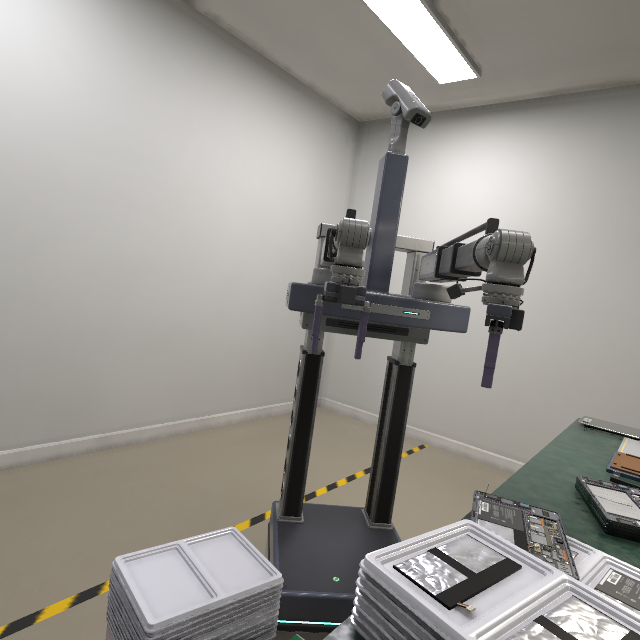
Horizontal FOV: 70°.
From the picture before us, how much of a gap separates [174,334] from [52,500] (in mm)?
1191

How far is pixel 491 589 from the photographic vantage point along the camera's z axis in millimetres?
525

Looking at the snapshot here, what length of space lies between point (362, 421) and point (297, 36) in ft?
9.87

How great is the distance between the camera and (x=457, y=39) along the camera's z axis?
2.66m

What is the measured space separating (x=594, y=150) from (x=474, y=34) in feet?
3.78

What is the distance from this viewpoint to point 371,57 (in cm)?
302.1

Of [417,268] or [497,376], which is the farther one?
[497,376]

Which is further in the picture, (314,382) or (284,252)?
(284,252)

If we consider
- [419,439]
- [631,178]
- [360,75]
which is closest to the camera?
[631,178]

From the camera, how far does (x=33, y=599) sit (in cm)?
148.7

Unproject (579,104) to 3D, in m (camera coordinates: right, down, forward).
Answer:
(1.769, -1.469, 3.091)

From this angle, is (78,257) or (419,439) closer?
(78,257)

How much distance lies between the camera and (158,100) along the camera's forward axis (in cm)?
265.3

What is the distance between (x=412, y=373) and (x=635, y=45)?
7.718ft

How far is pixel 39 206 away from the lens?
225.8 cm

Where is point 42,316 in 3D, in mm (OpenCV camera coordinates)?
(-1436, -18, 2346)

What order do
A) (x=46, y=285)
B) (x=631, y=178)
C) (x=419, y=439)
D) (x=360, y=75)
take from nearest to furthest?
(x=46, y=285)
(x=631, y=178)
(x=360, y=75)
(x=419, y=439)

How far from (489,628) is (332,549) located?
47.66 inches

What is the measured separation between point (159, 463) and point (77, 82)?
2089 millimetres

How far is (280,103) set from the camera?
339.5 cm

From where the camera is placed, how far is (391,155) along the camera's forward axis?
150.8cm

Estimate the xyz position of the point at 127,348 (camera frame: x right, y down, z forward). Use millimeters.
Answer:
(-1164, 172, 2741)

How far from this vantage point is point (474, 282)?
3.50 meters
